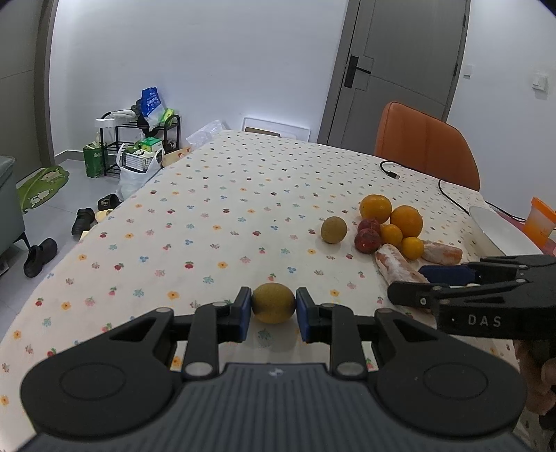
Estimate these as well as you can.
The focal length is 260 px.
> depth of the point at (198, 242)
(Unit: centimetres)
21.5
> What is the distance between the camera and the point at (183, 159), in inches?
13.9
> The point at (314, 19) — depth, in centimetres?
124.3
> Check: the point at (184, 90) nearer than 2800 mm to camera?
yes
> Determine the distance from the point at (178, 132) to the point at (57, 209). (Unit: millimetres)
1079
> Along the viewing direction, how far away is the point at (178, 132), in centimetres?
174.4
